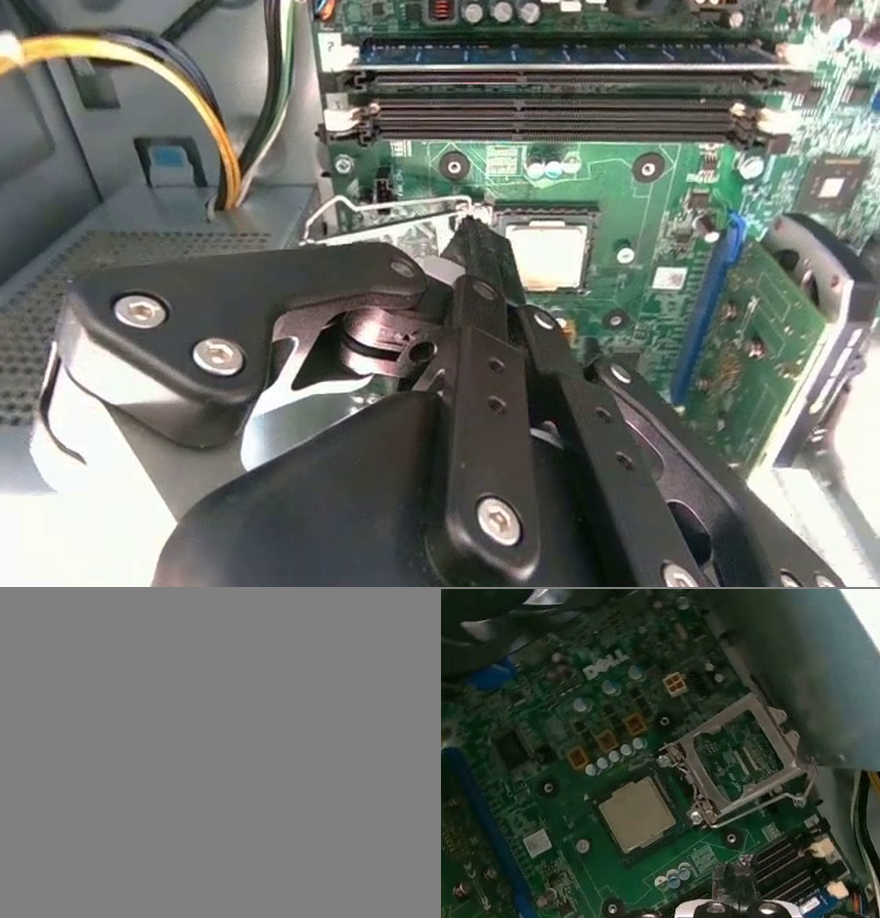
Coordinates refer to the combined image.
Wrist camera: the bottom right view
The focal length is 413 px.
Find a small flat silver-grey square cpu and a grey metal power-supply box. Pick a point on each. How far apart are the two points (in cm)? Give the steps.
Small flat silver-grey square cpu: at (637, 811), depth ≈ 22.2 cm
Grey metal power-supply box: at (875, 612), depth ≈ 9.6 cm
Offset in the image plane ≈ 10.9 cm
Depth offset = 22.2 - 9.6 = 12.6 cm
Total distance = sqrt(offset in the image plane^2 + depth offset^2) = sqrt(10.9^2 + 12.6^2) = 16.7 cm
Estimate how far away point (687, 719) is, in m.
0.235
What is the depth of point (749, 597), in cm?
17.0
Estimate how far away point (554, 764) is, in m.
0.231
